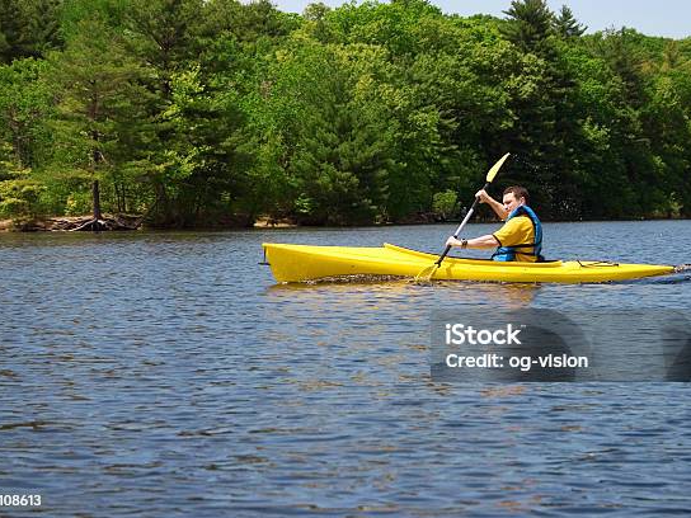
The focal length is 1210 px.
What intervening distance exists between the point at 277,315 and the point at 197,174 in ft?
143

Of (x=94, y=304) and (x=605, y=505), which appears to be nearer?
(x=605, y=505)

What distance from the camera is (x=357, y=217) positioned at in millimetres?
66872

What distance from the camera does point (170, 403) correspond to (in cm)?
1072

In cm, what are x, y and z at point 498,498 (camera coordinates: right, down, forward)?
(96, 150, 758)

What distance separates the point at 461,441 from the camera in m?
9.11

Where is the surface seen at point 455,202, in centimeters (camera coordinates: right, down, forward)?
(673, -346, 7411)

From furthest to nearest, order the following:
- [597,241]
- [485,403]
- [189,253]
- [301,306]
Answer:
[597,241] > [189,253] > [301,306] > [485,403]

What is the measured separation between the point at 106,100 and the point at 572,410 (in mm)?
49252

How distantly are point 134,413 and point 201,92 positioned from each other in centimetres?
5316

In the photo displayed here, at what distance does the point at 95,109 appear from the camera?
57.1 m

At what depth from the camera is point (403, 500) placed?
7.52 metres

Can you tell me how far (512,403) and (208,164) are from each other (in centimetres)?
5203

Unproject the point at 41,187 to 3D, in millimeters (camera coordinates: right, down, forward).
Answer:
(-14237, -3359, 56840)

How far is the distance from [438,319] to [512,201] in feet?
16.9

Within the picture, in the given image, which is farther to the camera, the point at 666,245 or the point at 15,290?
the point at 666,245

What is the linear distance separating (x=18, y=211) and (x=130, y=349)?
45.6 meters

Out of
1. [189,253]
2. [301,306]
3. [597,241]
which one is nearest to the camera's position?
[301,306]

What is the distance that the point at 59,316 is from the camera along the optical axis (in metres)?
18.4

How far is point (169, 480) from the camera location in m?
8.04

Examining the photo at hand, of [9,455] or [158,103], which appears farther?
[158,103]

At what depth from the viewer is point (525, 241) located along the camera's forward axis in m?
21.5

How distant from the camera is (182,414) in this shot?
10174mm
